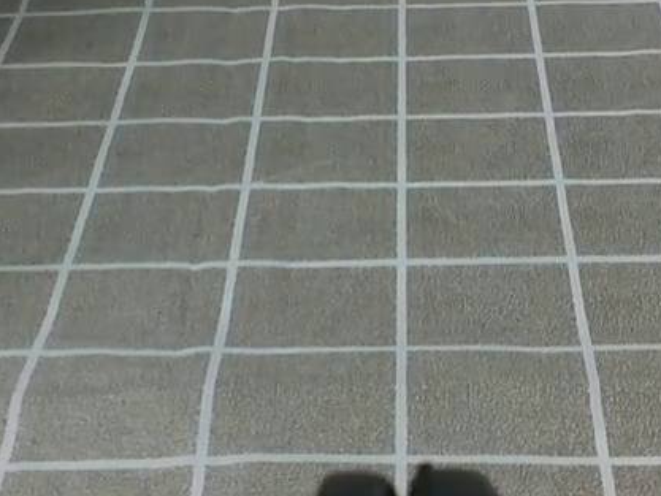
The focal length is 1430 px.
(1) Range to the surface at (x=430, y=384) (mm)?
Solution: The depth is 377 mm.
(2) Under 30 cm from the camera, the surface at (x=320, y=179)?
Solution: no
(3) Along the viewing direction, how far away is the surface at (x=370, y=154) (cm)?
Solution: The surface at (x=370, y=154) sits about 46.4 cm away.
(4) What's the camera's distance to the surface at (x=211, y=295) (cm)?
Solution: Approximately 41.0 cm.
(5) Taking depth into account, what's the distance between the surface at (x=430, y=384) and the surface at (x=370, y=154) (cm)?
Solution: Somewhere around 11.0 cm.
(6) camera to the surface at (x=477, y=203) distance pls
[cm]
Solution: Approximately 43.9 cm.
